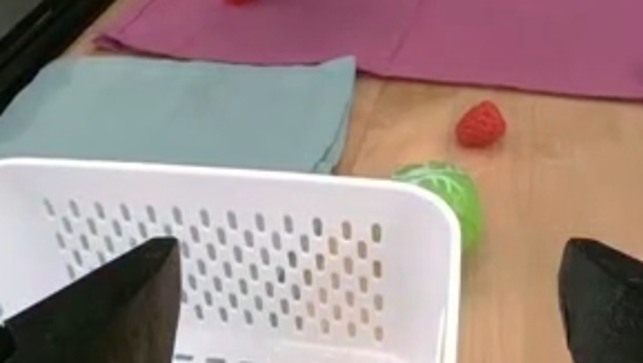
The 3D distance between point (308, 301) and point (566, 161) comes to 17.6 cm.
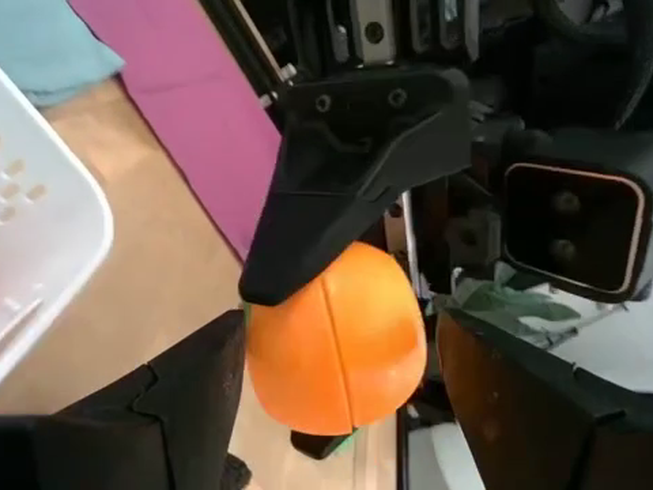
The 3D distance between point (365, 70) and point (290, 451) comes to 30.1 cm.
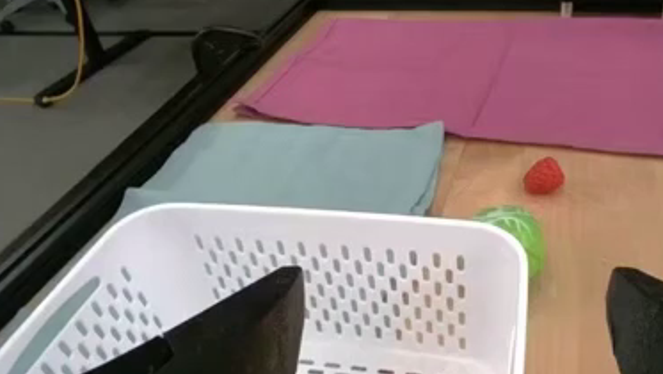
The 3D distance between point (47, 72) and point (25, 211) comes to 124.9 cm.
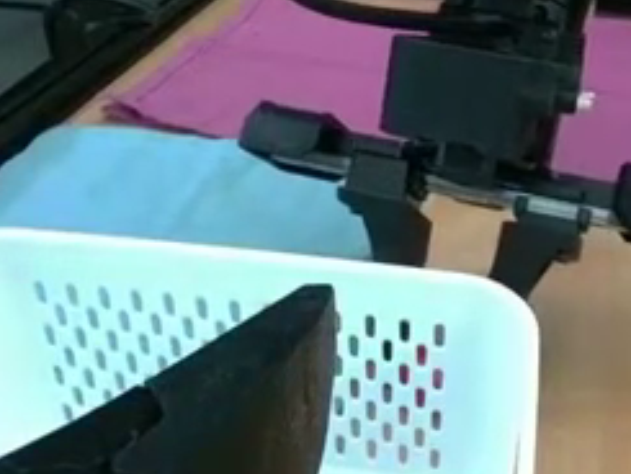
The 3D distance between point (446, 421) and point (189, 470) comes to 22.2 cm.
